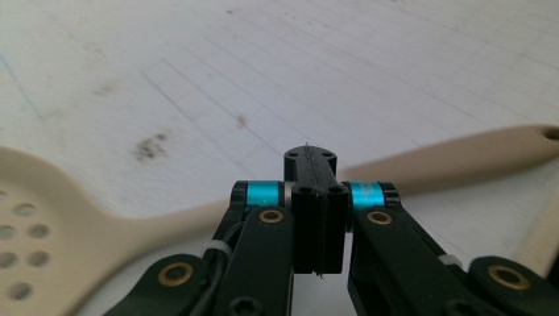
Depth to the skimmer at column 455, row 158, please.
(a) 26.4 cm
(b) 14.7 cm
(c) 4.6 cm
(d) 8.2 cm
b
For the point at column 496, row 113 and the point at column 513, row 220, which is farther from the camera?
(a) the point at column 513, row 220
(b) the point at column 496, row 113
b
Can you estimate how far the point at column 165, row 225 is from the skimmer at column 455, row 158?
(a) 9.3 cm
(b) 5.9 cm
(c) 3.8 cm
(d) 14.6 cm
d
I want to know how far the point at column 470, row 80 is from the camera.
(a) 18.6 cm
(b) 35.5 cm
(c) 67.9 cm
a
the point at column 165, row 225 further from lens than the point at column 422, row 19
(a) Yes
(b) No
b
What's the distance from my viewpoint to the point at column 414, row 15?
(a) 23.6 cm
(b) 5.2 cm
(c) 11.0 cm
a
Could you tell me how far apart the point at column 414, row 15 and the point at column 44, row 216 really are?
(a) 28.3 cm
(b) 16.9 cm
a
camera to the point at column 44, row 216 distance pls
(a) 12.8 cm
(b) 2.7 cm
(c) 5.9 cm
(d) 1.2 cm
a
